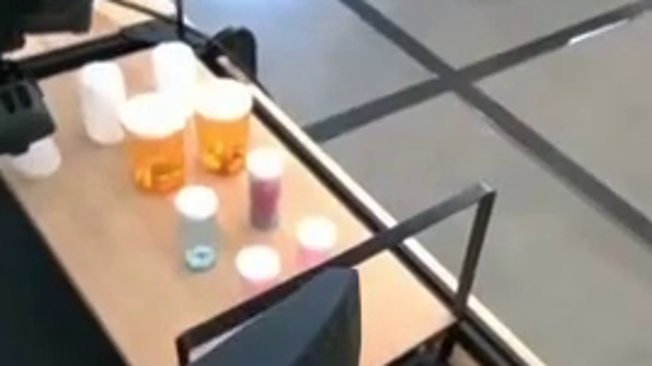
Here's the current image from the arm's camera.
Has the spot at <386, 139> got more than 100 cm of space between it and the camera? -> Yes
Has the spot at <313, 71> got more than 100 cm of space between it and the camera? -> Yes
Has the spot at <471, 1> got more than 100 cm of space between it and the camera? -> Yes
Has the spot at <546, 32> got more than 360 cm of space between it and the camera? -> No
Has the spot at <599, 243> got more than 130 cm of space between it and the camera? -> Yes
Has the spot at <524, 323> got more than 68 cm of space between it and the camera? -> Yes
